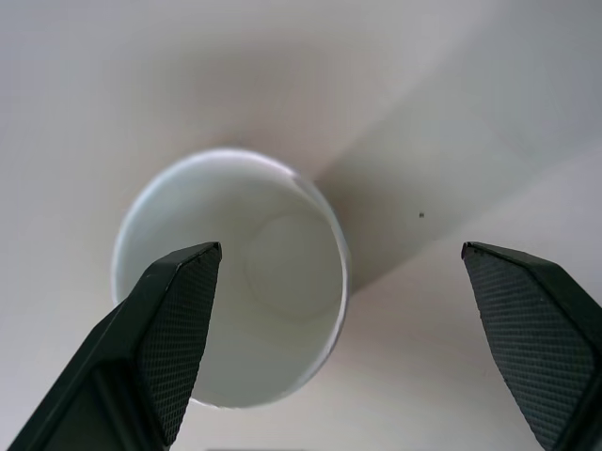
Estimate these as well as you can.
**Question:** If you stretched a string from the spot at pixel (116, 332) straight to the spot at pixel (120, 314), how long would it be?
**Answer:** 0.004 meters

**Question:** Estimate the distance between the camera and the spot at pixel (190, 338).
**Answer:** 0.079 meters

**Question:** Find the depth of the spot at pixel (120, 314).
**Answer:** 0.064 meters

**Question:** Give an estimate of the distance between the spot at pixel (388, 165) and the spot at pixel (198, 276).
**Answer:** 0.129 meters

